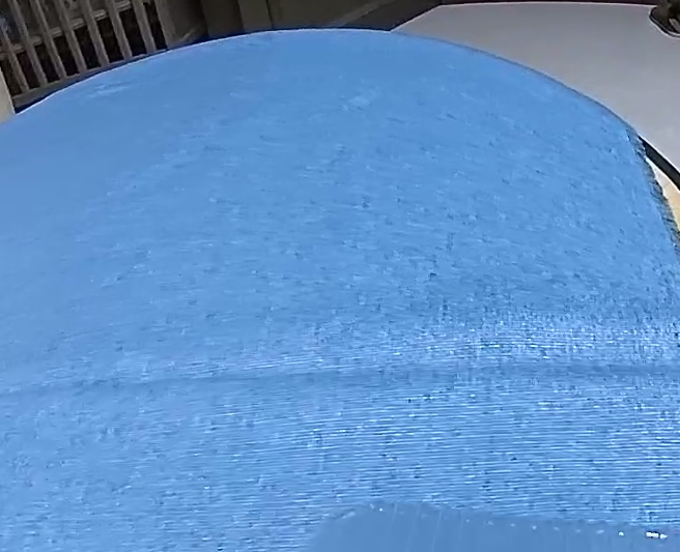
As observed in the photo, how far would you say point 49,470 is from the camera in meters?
0.25

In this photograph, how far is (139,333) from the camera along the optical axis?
0.29 metres

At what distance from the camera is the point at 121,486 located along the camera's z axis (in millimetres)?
230

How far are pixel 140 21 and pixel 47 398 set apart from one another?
1899mm

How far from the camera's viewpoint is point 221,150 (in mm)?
411

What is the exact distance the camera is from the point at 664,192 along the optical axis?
326 millimetres

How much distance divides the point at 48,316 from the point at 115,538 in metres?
0.15

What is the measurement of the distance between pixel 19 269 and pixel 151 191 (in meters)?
0.10

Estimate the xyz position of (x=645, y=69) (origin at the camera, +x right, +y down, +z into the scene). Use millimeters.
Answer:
(884, -675, 1737)

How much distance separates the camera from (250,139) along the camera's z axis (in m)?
0.41

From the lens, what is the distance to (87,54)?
1.98 meters

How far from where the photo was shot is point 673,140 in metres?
1.43

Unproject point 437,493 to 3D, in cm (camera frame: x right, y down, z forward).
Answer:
(3.1, 7.1, 19.7)

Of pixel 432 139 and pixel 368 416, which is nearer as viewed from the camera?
pixel 368 416

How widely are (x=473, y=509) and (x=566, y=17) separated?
234.2 cm

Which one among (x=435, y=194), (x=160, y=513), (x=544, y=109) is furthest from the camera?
(x=544, y=109)

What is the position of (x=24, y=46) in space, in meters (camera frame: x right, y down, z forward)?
(-1.138, -0.829, 1.933)

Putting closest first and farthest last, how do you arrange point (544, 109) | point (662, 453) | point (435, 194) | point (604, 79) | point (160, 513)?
point (662, 453), point (160, 513), point (435, 194), point (544, 109), point (604, 79)

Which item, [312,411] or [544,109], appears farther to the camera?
[544,109]

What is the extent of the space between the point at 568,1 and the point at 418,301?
2456 mm

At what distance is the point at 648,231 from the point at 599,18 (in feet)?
7.22

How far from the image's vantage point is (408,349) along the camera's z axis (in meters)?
0.25

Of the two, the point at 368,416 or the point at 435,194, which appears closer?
the point at 368,416
